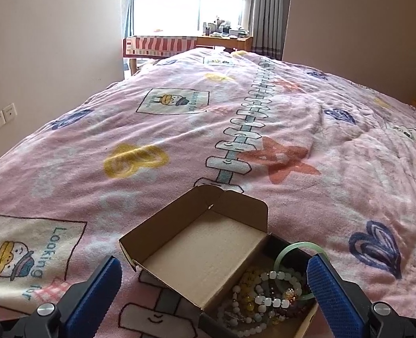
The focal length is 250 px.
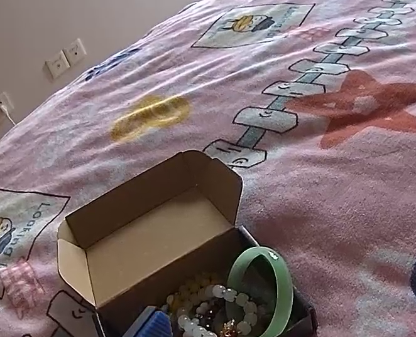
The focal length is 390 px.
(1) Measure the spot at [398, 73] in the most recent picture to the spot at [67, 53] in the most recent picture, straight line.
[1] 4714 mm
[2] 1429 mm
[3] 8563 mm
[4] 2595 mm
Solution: 2
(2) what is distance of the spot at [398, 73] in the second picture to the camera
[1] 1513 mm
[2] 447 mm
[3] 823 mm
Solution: 2
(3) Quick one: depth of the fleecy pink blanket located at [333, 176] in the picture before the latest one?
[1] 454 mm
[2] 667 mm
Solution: 1
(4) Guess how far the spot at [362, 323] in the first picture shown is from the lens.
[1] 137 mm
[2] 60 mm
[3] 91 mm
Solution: 2
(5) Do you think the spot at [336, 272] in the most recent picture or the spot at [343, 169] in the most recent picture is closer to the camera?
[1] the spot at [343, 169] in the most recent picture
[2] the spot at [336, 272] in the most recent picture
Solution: 2
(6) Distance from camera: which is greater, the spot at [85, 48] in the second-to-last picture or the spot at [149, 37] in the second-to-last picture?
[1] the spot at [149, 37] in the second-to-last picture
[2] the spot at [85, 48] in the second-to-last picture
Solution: 1
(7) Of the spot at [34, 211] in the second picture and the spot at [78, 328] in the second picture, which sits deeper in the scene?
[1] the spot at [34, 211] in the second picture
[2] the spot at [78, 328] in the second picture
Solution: 1
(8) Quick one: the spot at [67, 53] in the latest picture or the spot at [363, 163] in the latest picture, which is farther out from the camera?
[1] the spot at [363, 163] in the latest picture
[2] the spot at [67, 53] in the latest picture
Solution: 2
